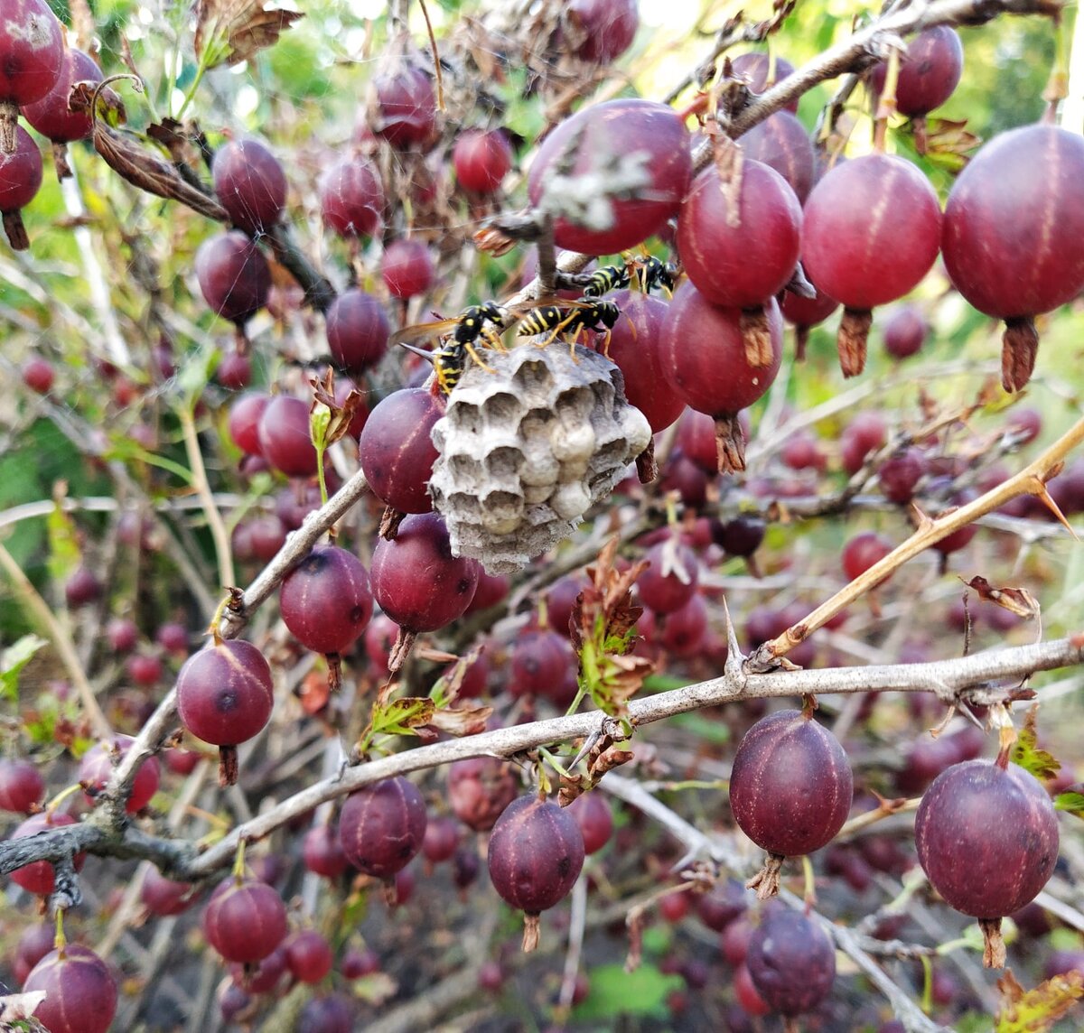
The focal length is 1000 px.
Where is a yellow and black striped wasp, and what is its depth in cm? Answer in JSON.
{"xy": [460, 339], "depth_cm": 12.7}
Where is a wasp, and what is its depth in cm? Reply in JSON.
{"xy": [571, 320], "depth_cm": 12.6}
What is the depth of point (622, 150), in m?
0.109
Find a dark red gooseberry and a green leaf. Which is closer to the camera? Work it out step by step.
Dark red gooseberry: at (869, 241), depth ~ 11.5 cm
Green leaf: at (628, 993), depth ~ 30.7 cm
Depths: 11.5 < 30.7
Closer: dark red gooseberry
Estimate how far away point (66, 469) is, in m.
0.391
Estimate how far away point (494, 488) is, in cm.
11.8
